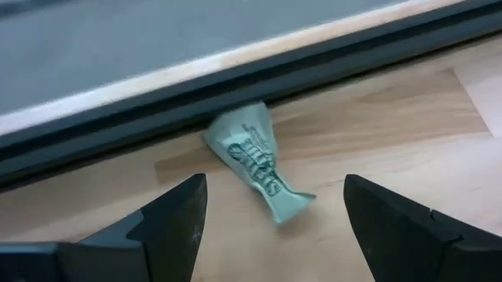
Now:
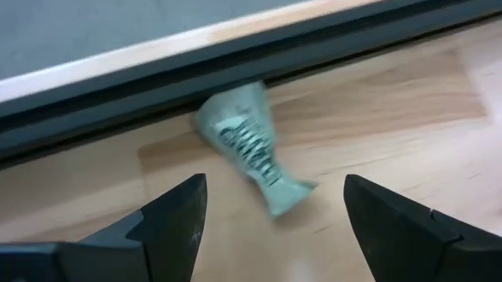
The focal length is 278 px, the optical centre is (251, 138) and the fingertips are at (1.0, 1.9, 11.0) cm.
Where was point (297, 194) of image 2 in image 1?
[299, 204]
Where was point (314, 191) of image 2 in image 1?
[316, 201]
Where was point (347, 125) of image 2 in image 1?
[347, 141]
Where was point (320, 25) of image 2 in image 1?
[319, 50]
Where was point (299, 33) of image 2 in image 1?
[299, 58]
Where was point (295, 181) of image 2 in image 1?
[297, 192]
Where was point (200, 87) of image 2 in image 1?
[207, 108]
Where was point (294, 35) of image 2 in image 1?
[295, 59]
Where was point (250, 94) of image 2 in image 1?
[255, 113]
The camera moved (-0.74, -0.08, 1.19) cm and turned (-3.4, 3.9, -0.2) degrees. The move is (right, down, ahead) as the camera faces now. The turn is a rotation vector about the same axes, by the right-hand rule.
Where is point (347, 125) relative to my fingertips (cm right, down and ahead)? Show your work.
Match in image 1: (347, 141)
Lens distortion: small
Corrected for the turn = (347, 141) rotated by (3.4, -3.9, 0.2) degrees = (326, 125)
Shift in x = 326 - 347 = -21 px
Pixels from centre = 326 - 251 = 75 px
Depth = (focal length · move right - pixels from centre · move ahead) / shift = (278 · (-0.74) - 75 · 1.19) / (-21) = (-205.72 - 89.25) / (-21) = -294.97 / (-21) = 14.0 cm
Right of the camera = (x - centre x) · depth / focal length = (347 - 251) · 14.0 / 278 = 4.8 cm
Down from the camera = (y - centre y) · depth / focal length = (125 - 138) · 14.0 / 278 = -0.7 cm
Offset = (right, down, depth) - fingertips = (4.8, -0.7, 14.0) - (1.0, 1.9, 11.0) = (3.8, -2.6, 3.0) cm
Between the fingers? no
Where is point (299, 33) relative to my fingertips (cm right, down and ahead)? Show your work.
Match in image 1: (299, 58)
Lens distortion: small
Corrected for the turn = (299, 58) rotated by (3.4, -3.9, 0.2) degrees = (281, 41)
Shift in x = 281 - 299 = -18 px
Pixels from centre = 281 - 251 = 30 px
Depth = (focal length · move right - pixels from centre · move ahead) / shift = (278 · (-0.74) - 30 · 1.19) / (-18) = (-205.72 - 35.7) / (-18) = -241.42 / (-18) = 13.4 cm
Right of the camera = (x - centre x) · depth / focal length = (299 - 251) · 13.4 / 278 = 2.3 cm
Down from the camera = (y - centre y) · depth / focal length = (33 - 138) · 13.4 / 278 = -5.1 cm
Offset = (right, down, depth) - fingertips = (2.3, -5.1, 13.4) - (1.0, 1.9, 11.0) = (1.3, -7.0, 2.4) cm
Between the fingers? no
